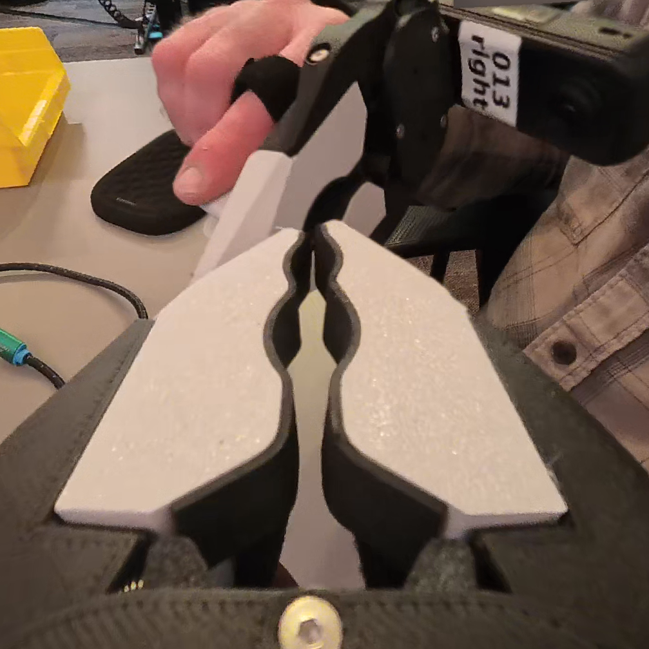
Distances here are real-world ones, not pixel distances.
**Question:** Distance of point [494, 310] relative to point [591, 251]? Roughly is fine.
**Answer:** Around 0.08 meters, point to point.

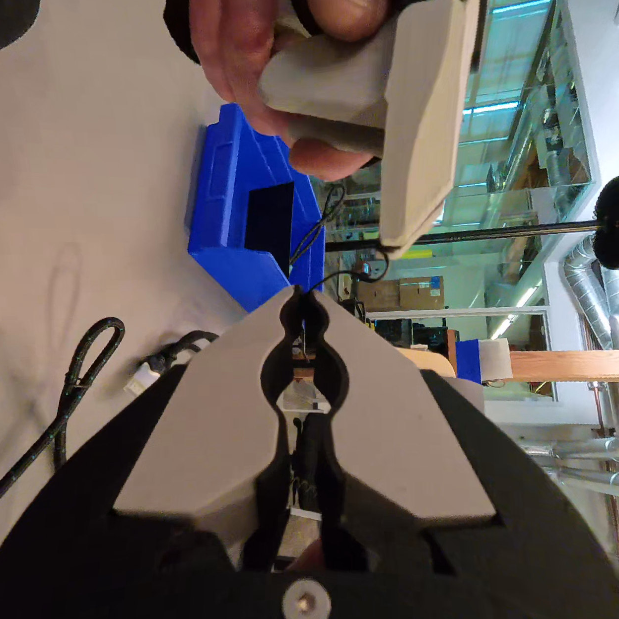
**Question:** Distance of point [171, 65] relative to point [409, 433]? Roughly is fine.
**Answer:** Around 0.50 meters, point to point.

